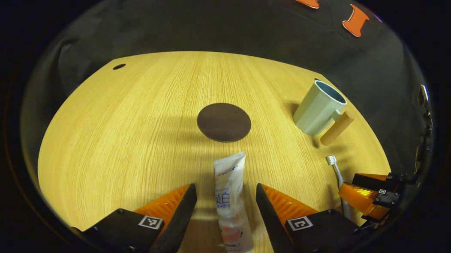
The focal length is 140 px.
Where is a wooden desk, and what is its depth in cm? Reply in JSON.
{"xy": [132, 118], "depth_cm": 18.9}
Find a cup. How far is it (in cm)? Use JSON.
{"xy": [317, 107], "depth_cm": 18.9}
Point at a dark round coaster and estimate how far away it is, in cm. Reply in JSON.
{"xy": [223, 121], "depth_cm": 21.4}
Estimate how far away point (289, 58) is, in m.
0.479
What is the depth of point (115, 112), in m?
0.190
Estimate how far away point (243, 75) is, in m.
0.336
